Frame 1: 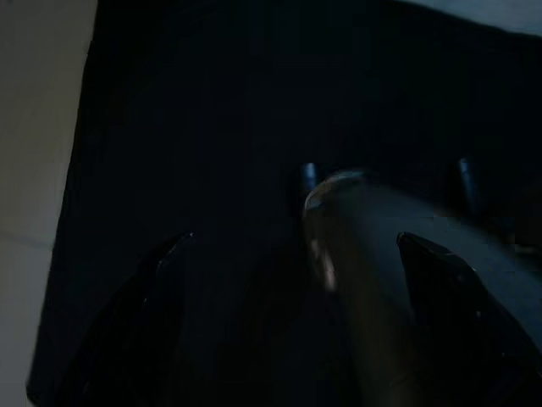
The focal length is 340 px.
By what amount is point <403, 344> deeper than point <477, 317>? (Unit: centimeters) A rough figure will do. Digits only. 3
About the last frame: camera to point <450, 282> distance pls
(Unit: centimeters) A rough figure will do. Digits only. 8
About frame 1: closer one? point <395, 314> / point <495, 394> point <495, 394>
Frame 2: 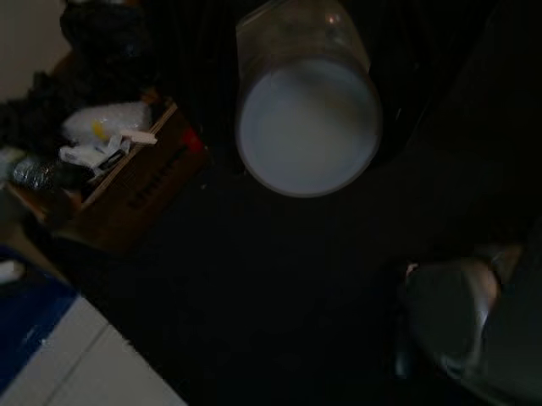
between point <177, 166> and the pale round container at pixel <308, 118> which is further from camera point <177, 166>
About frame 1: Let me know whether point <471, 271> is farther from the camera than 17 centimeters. No
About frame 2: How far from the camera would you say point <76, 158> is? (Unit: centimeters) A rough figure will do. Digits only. 43
